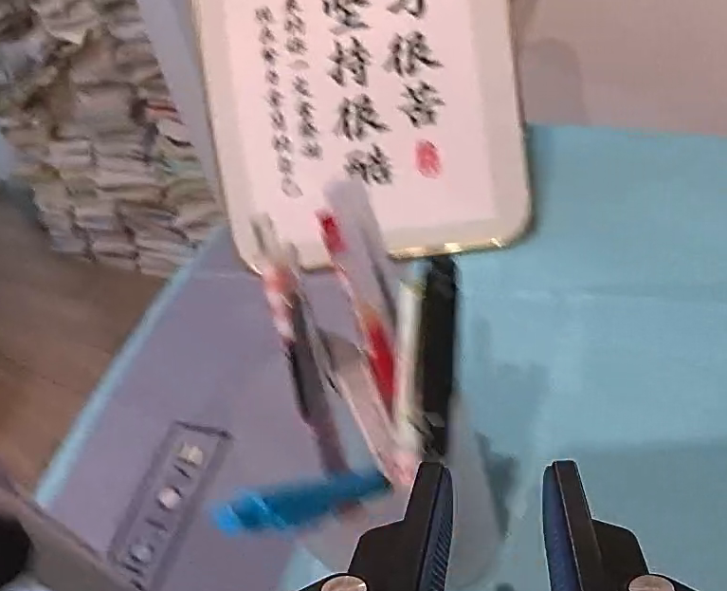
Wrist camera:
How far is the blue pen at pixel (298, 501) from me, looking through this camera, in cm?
14.2 centimetres

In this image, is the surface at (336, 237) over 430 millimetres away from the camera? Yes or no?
No

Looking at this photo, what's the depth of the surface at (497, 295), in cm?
31.5 centimetres

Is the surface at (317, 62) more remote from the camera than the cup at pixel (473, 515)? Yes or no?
Yes

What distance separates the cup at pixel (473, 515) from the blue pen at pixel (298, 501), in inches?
2.9 inches

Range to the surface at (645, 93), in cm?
54.5 centimetres

